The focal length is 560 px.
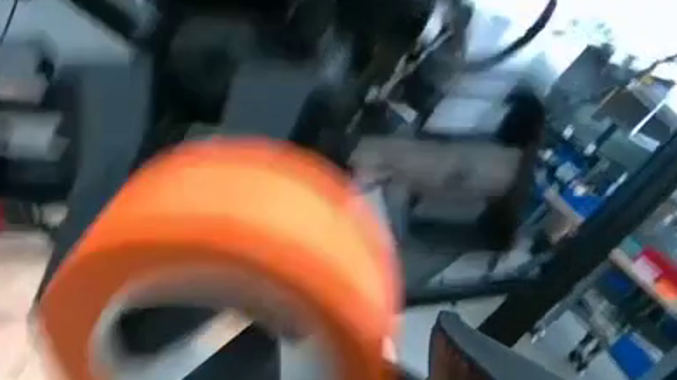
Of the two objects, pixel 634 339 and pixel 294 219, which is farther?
pixel 634 339

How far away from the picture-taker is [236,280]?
0.249 feet

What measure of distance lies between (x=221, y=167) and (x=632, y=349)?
4.52 m

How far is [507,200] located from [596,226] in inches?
19.37

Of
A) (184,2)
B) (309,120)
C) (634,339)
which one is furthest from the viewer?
(634,339)

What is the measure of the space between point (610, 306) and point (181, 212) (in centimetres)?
481.9

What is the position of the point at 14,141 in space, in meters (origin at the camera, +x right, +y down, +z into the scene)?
(-0.105, -0.016, 0.176)

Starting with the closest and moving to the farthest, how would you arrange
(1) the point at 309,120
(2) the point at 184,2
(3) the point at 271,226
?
(3) the point at 271,226, (1) the point at 309,120, (2) the point at 184,2

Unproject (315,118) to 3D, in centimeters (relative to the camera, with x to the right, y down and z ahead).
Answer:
(-0.6, -1.8, 14.3)

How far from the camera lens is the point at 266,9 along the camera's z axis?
0.17m

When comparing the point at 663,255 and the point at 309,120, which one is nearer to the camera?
the point at 309,120

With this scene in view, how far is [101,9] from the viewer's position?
0.85 m

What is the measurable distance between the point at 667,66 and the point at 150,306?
4.57 m

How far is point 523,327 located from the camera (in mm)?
645

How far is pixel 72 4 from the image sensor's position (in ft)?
2.85

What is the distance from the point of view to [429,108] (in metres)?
0.17

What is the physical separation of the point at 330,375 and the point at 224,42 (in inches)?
4.37

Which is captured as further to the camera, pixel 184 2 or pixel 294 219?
pixel 184 2

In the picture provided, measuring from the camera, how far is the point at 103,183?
0.399 ft

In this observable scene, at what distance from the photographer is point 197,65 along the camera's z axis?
0.16 metres

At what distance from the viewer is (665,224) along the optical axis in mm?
4394

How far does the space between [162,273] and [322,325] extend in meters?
0.02

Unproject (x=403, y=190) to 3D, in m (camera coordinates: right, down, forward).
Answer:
(0.020, 0.000, 0.176)
